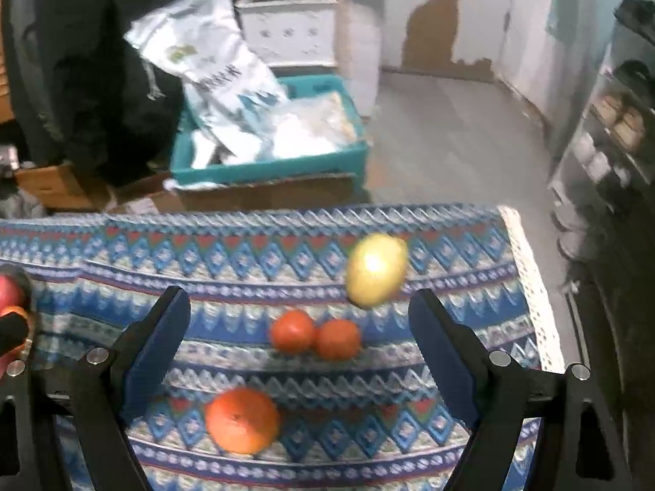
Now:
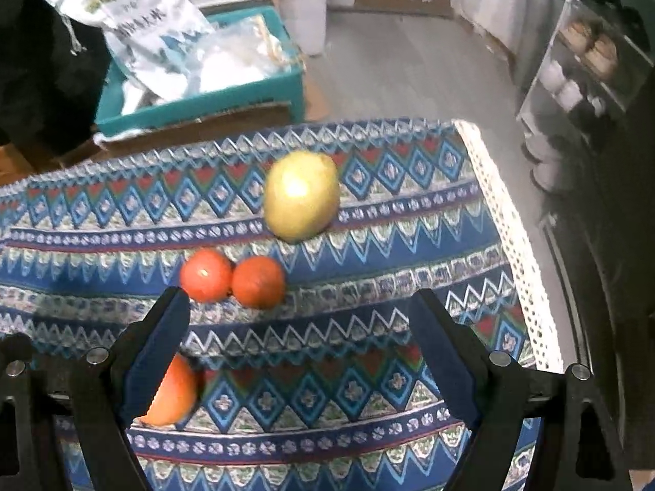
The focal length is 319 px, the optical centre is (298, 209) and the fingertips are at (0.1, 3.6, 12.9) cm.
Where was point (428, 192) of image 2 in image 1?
[475, 270]
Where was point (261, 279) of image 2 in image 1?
[340, 338]
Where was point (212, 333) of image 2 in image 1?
[290, 378]
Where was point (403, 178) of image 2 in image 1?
[456, 258]
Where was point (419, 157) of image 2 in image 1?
[469, 240]
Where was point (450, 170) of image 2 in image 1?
[494, 251]
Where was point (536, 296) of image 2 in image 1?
[554, 358]
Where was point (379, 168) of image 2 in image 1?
[436, 247]
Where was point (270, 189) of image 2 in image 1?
[354, 264]
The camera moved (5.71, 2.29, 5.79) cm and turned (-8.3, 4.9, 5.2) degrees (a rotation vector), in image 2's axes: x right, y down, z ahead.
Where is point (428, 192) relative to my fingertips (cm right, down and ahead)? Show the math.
Same point in image 1: (475, 270)
Lens distortion: too large to triangulate
Depth ≈ 31.3 cm
Right of the camera ≈ 13.6 cm
Down from the camera ≈ -1.7 cm
Offset = (right, down, depth) - fingertips = (13.6, -1.7, 31.3) - (0.1, 3.6, 12.9) = (13.5, -5.3, 18.4) cm
Would closing now pinch that exact spot? no
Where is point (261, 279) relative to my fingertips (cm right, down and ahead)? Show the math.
Same point in image 1: (340, 338)
Lens distortion: too large to triangulate
Depth ≈ 24.7 cm
Right of the camera ≈ -3.0 cm
Down from the camera ≈ 5.6 cm
Offset = (right, down, depth) - fingertips = (-3.0, 5.6, 24.7) - (0.1, 3.6, 12.9) = (-3.1, 2.0, 11.8) cm
Would closing now pinch that exact spot? no
